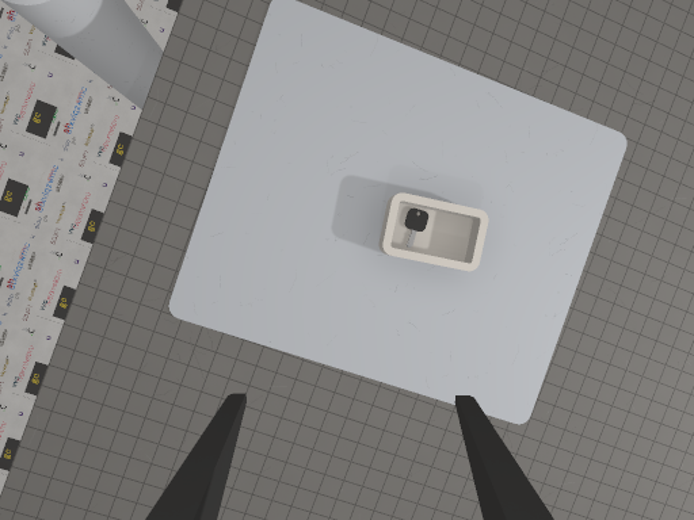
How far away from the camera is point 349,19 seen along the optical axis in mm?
429

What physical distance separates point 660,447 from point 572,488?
0.364 ft

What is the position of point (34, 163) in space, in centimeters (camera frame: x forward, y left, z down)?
(106.5, 76.3, -23.7)

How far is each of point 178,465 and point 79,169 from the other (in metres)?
0.913

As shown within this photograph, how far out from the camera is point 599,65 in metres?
0.456

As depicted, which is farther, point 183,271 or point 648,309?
point 648,309

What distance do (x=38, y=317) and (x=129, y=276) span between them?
0.876 meters

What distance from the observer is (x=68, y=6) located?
1.320 feet

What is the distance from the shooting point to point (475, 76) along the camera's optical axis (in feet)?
1.453

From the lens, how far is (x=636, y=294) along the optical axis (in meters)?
0.475

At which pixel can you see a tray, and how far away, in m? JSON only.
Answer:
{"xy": [439, 233], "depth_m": 0.445}

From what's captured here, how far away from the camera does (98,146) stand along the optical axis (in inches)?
42.41

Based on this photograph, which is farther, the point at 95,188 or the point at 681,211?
the point at 95,188

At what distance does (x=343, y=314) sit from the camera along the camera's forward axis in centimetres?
44.3

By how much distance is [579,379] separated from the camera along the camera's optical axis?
0.474 metres

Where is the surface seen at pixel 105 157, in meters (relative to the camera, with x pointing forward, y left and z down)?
(1.080, 0.599, -0.253)

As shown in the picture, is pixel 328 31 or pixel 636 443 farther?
pixel 636 443

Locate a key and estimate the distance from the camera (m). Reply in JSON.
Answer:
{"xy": [415, 224], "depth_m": 0.439}
